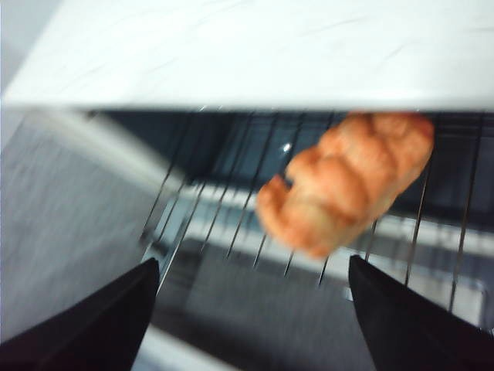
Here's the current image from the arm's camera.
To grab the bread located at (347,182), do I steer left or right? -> right
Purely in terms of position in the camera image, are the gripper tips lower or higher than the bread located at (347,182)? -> lower
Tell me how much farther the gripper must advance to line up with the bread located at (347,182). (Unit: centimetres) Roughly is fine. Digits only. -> 6
